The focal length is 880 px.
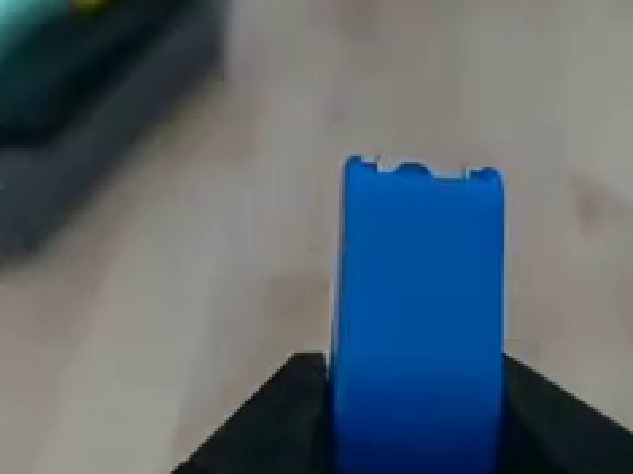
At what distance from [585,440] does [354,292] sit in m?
0.027

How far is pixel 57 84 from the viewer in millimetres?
360

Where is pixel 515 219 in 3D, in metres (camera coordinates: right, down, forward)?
(0.092, -0.008, 0.405)

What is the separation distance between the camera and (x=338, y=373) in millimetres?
89

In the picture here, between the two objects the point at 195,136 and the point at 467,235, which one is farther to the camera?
the point at 195,136

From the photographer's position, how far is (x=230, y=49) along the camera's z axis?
1.494 ft

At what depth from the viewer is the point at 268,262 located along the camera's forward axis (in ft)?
1.258

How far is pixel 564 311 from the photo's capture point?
1.243 ft

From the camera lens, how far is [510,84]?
0.453 meters

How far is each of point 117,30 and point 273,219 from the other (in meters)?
0.108

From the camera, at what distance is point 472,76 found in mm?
454

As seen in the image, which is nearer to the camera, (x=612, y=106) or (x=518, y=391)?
(x=518, y=391)

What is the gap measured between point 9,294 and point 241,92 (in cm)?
15.1

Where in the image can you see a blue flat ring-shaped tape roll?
[416,329]

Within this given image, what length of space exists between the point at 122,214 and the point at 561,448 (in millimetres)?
335

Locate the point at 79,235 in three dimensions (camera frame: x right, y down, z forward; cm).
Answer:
(-10.5, -0.1, 38.6)

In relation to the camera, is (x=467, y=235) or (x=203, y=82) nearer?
(x=467, y=235)

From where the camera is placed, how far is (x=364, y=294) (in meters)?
0.091
